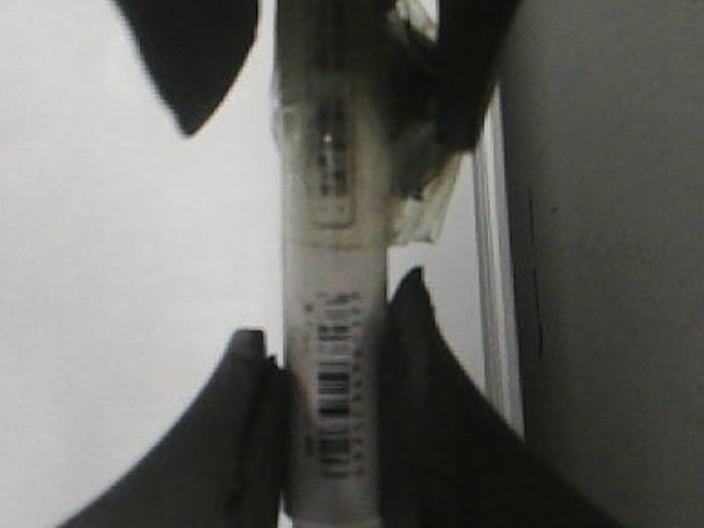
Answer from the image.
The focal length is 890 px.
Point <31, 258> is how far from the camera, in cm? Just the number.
30.5
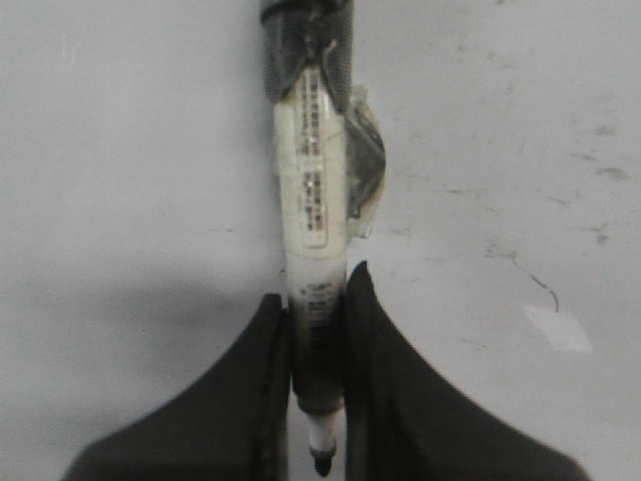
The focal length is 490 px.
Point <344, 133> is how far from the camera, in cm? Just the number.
11.4
